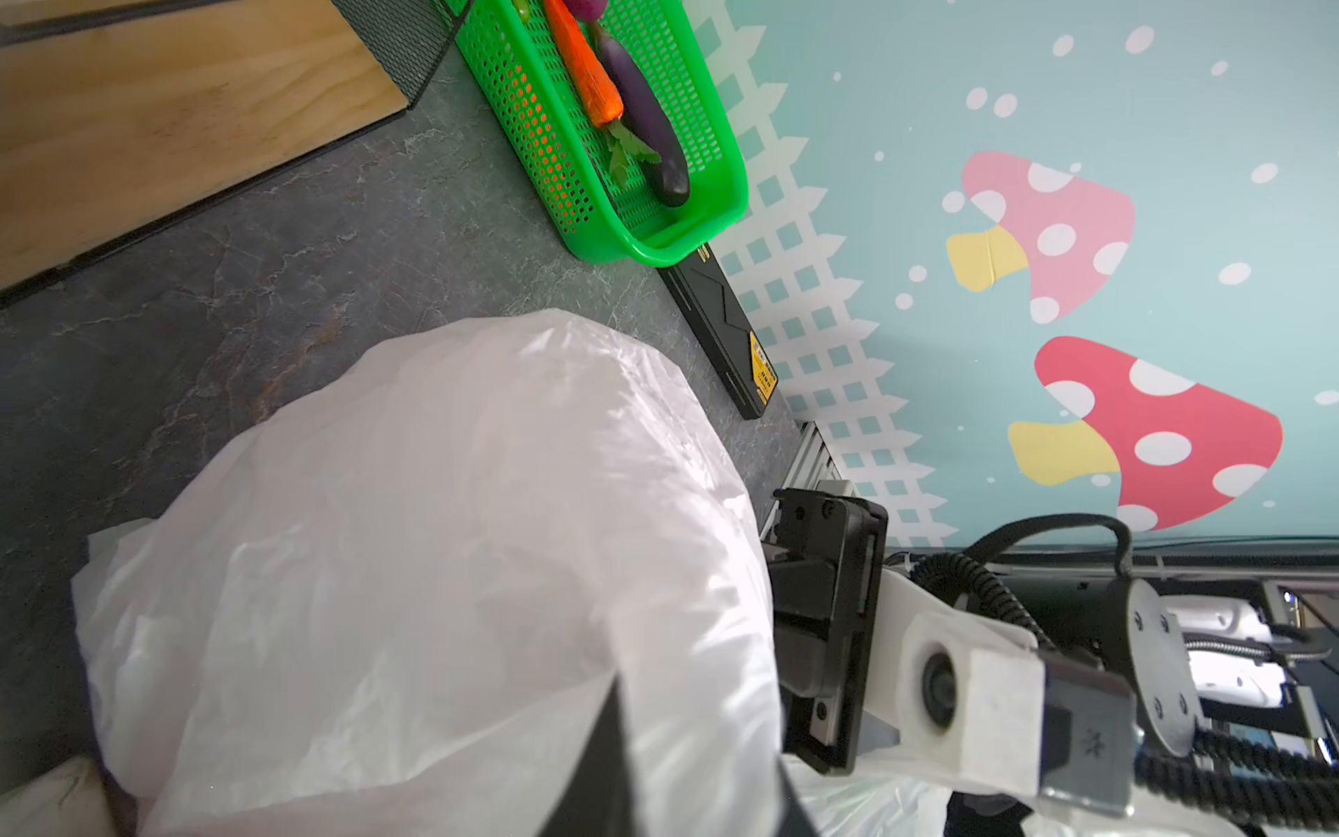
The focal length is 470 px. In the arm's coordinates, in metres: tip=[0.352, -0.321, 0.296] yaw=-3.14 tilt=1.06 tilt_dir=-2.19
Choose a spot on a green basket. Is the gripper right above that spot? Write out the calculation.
Green basket: at (611, 222)
Where the gripper would land: (674, 674)
Offset right in the picture ≈ 0.117 m, ignoring height (the point only appears left of the landing spot because of the viewpoint)
Offset up in the picture ≈ 0.270 m
Picture right, in the arm's axes = (cos(yaw), sin(yaw)) = (cos(-3.14), sin(-3.14)) = (-1.000, -0.002)
Picture up, in the arm's axes = (-sin(yaw), cos(yaw)) = (0.002, -1.000)
Move = offset right · picture right + offset up · picture up = 0.117 · (-1.000, -0.002) + 0.270 · (0.002, -1.000) = (-0.116, -0.270) m
Goal = tip + move = (0.352, -0.321) + (-0.116, -0.270) = (0.236, -0.591) m
Length of the move = √((-0.116)² + (-0.270)²) = 0.294 m
Lined up (within 0.02 m)? 0.294 ≥ 0.02, so no
